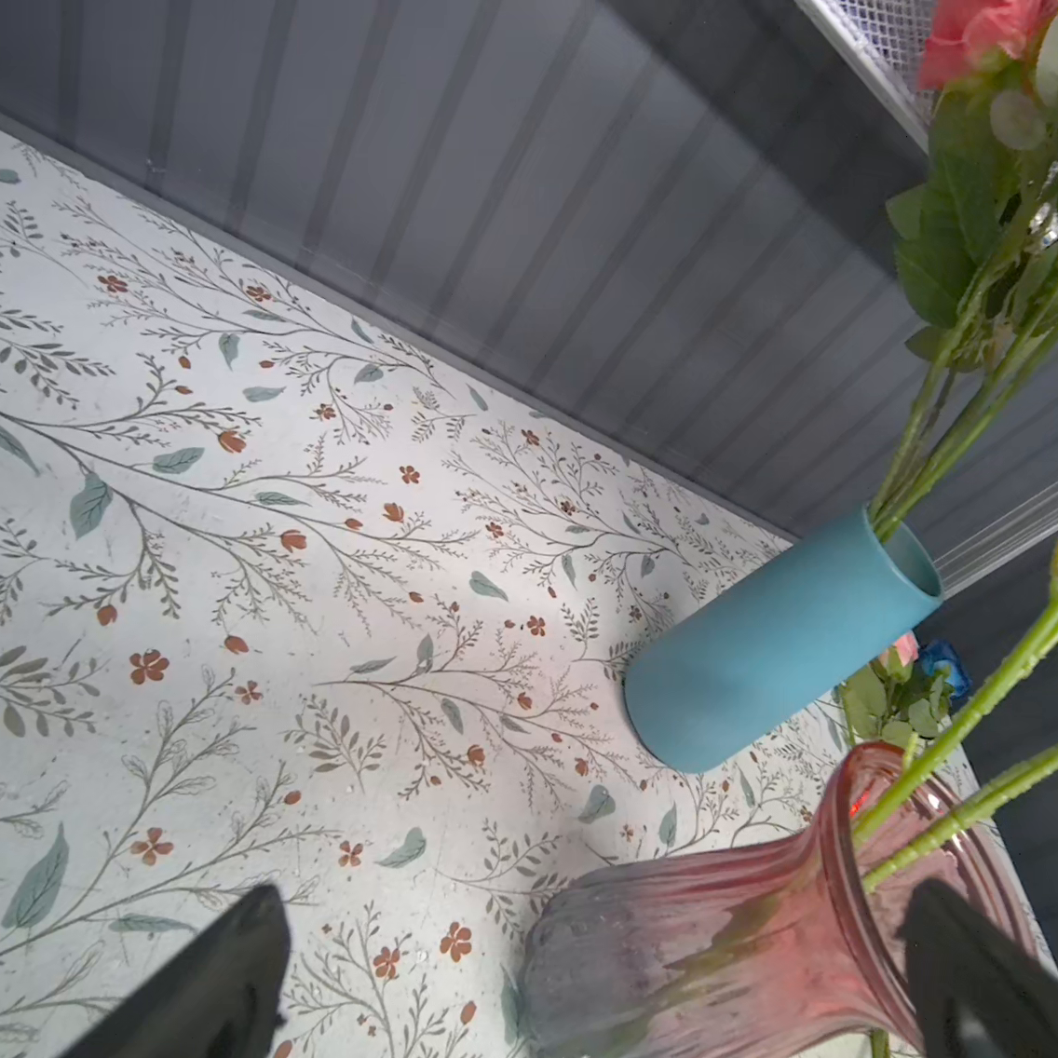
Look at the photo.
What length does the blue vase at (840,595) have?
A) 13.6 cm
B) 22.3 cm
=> B) 22.3 cm
